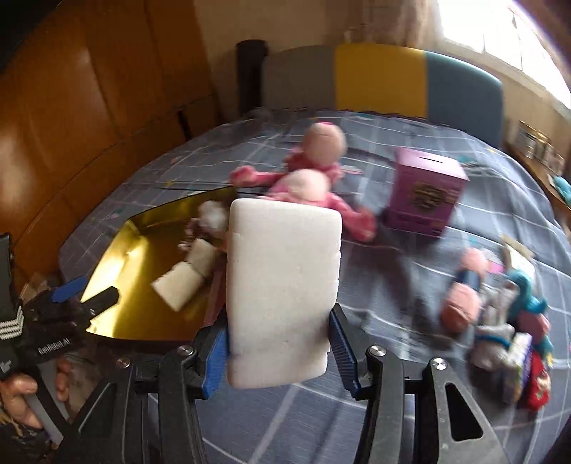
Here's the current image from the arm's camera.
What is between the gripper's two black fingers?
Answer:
A white, rounded rectangular object
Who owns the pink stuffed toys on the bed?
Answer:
Can't tell from the photo
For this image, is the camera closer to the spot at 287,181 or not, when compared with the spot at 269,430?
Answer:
No
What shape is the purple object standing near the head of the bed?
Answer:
It is box-shaped, with flat sides and a lid-like top.
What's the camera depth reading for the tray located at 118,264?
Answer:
About 35.7 cm
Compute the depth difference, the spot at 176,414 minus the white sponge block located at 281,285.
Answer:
About -5.5 cm
